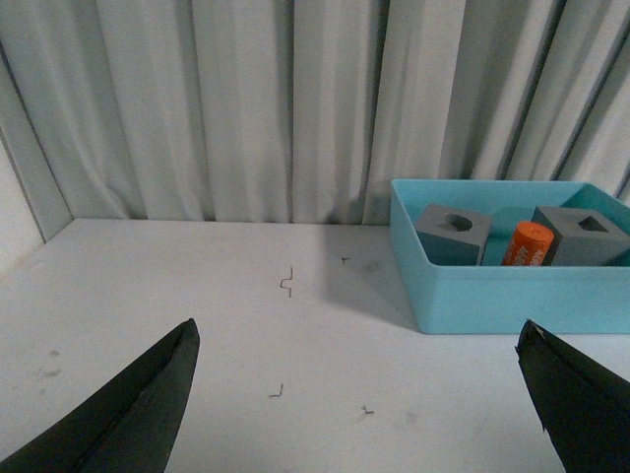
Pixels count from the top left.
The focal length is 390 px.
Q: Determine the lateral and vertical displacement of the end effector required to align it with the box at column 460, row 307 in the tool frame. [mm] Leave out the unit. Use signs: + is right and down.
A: [152, 209]
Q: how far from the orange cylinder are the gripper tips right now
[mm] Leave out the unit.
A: 447
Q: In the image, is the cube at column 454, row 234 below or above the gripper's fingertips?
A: above
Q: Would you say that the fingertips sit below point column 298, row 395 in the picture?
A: no
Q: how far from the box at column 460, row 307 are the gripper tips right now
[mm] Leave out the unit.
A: 366
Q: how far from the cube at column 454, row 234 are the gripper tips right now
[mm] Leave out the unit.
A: 426
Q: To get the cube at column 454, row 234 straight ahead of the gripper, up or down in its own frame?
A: down
